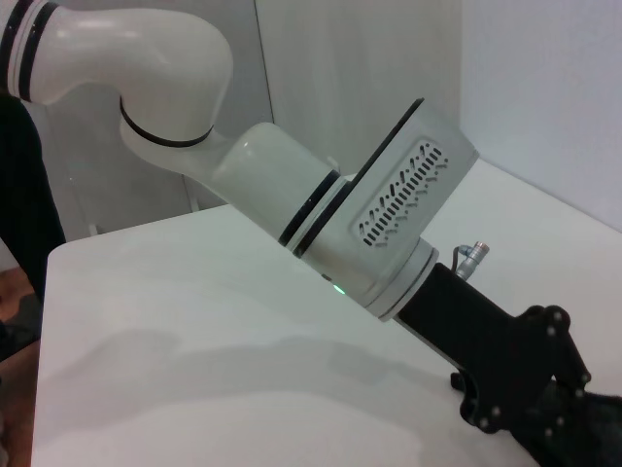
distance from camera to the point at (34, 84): 12.7 inches
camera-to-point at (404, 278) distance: 13.2 inches
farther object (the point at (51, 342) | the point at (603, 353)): the point at (51, 342)
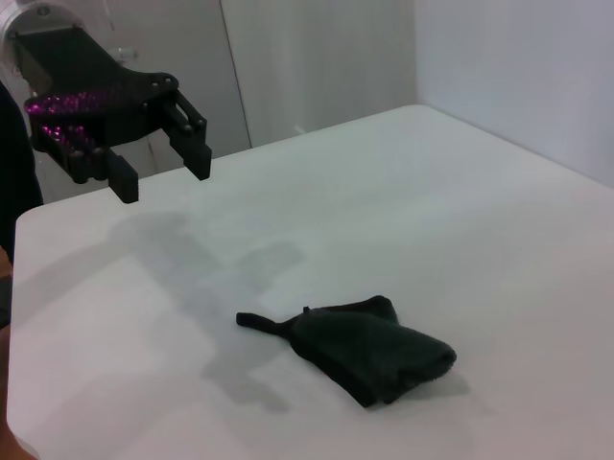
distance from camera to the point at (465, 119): 32.4 inches
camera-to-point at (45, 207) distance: 28.8 inches
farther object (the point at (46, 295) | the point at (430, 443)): the point at (46, 295)
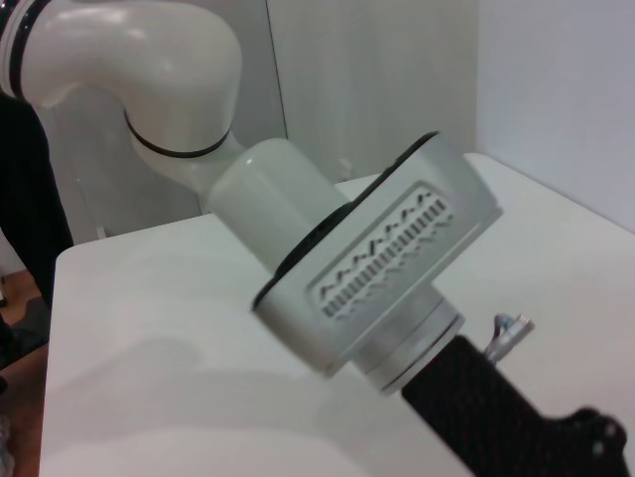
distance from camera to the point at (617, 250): 24.7 inches
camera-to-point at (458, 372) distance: 11.4 inches
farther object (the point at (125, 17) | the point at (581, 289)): the point at (581, 289)
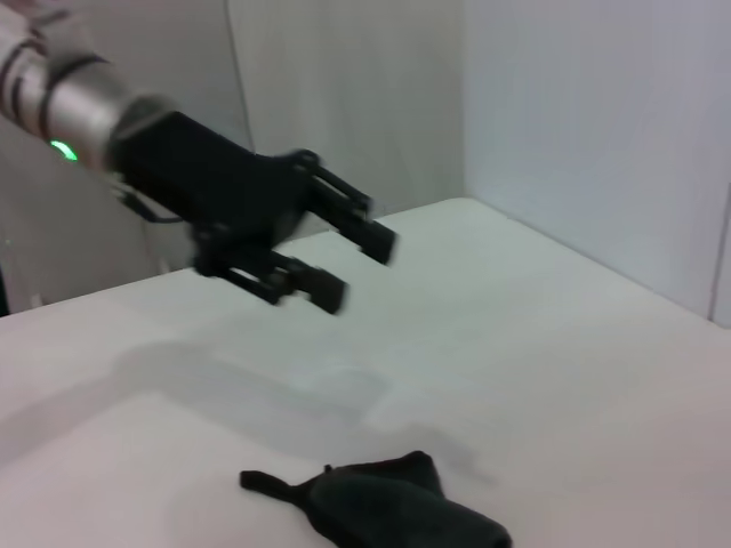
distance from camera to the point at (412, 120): 44.2 inches
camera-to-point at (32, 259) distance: 77.2 inches
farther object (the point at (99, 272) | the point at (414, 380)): the point at (99, 272)
